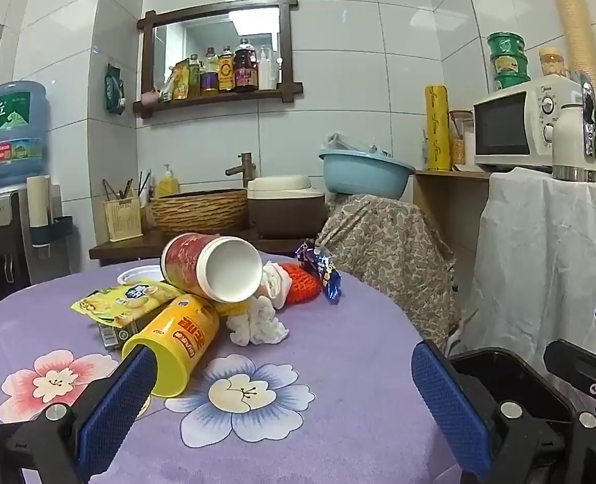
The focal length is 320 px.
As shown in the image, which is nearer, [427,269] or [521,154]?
[521,154]

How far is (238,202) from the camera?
3.413 feet

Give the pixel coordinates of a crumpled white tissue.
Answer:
[255, 324]

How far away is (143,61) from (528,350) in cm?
181.0

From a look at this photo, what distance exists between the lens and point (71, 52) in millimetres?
841

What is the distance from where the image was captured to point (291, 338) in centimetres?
38.0

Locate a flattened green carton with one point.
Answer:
(116, 334)

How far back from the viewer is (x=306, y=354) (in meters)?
0.34

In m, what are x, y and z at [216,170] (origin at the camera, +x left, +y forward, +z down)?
(0.361, 1.361, -0.323)

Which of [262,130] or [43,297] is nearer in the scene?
[43,297]

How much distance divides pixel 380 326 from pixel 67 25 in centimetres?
151.9

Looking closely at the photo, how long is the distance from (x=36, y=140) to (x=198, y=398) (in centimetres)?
114.8

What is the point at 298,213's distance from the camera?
3.048ft

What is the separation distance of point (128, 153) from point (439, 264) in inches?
53.09

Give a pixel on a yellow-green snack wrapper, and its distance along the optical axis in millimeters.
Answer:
[124,303], 342 millimeters

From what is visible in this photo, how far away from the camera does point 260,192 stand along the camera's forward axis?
92.6cm

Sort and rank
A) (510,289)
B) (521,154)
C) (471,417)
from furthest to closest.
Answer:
(521,154), (510,289), (471,417)

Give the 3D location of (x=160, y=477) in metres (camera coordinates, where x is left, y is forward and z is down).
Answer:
(0.099, 0.168, 0.171)

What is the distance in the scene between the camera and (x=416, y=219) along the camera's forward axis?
96.5cm

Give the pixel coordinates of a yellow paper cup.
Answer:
(175, 347)

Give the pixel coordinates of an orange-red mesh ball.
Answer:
(304, 285)

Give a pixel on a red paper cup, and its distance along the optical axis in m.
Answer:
[212,270], 0.292 m

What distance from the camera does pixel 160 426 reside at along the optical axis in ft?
0.73
